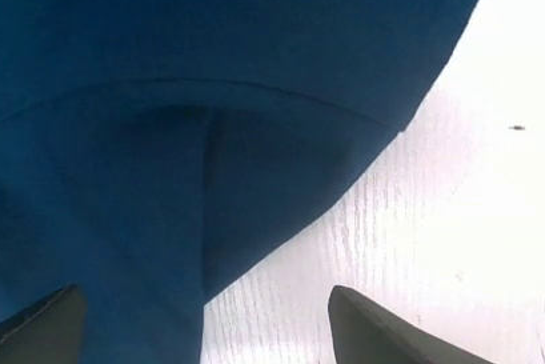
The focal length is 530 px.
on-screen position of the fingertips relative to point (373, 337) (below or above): above
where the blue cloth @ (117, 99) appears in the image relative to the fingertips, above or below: above
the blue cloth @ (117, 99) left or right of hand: left
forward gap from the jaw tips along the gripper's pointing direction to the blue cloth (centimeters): 7.7
